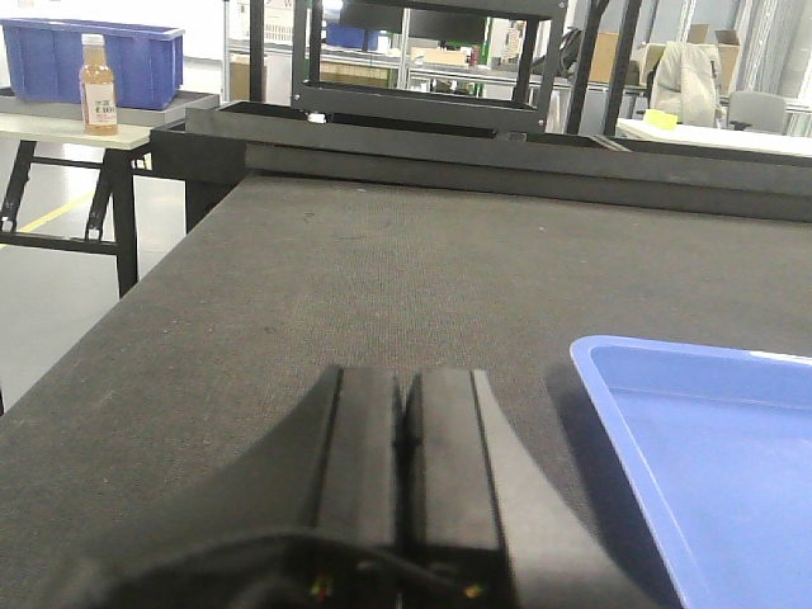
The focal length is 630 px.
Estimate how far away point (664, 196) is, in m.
0.957
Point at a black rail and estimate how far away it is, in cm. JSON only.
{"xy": [508, 152], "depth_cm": 94.8}
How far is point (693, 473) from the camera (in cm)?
36.0
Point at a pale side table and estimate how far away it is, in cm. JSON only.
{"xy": [66, 128], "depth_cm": 119.2}
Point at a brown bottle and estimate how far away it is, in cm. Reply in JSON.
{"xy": [97, 85], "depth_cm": 115.7}
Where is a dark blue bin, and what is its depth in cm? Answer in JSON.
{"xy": [140, 69], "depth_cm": 128.2}
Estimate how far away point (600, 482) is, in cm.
34.9
